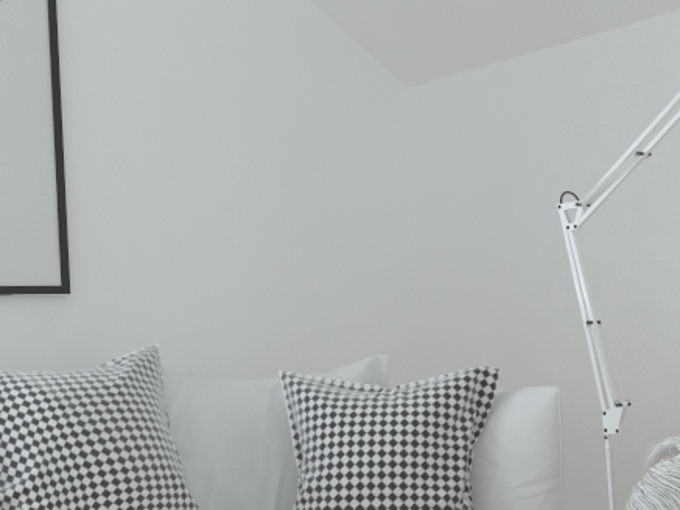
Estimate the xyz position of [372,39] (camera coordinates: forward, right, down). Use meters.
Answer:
(3.87, 0.09, -0.60)

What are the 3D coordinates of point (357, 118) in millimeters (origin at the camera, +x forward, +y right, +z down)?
(3881, 46, -380)

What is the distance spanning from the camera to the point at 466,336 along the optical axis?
3835 millimetres

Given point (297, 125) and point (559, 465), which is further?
point (297, 125)

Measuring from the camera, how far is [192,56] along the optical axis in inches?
139

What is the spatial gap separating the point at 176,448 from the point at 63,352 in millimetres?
579

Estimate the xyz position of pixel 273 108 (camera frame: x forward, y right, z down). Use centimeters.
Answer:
(369, -18, -39)

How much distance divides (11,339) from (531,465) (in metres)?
1.22

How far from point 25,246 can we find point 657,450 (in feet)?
5.46

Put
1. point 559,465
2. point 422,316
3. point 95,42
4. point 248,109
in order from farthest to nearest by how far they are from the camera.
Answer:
point 422,316, point 248,109, point 95,42, point 559,465

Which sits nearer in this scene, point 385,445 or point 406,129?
point 385,445

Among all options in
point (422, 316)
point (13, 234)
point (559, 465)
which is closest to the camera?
point (559, 465)

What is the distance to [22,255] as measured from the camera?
316cm

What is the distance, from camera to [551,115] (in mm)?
3610

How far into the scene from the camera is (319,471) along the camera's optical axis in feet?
9.00

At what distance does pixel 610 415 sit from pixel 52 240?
1.43 m

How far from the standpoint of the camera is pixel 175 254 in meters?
3.44

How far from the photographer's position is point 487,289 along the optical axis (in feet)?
12.4

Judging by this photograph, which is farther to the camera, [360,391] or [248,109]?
[248,109]

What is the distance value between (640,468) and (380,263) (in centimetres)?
94

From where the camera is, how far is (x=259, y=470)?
9.40ft

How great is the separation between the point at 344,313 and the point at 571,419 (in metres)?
0.68

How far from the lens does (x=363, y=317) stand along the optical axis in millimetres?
3823
